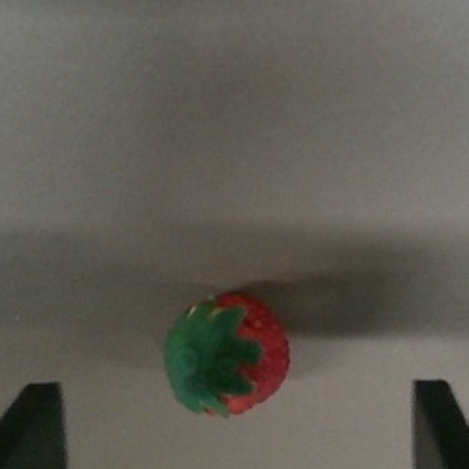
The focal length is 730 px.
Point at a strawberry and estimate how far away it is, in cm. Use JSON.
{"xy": [226, 347], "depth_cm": 18.7}
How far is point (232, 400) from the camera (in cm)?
18.6
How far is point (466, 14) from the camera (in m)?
0.174
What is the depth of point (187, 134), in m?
0.189
